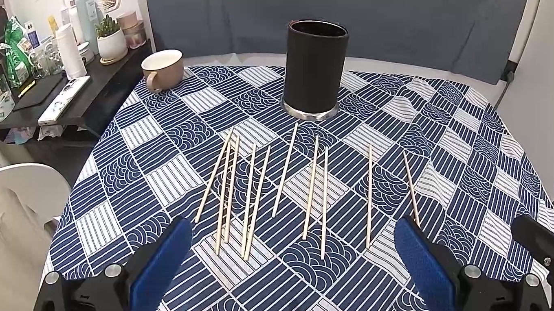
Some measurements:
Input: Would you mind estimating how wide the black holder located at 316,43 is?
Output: 9.9 cm
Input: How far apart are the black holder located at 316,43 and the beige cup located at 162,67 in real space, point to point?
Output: 32.7 cm
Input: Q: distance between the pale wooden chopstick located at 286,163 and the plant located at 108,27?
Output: 55.4 cm
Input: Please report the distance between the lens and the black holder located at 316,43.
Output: 36.9 cm
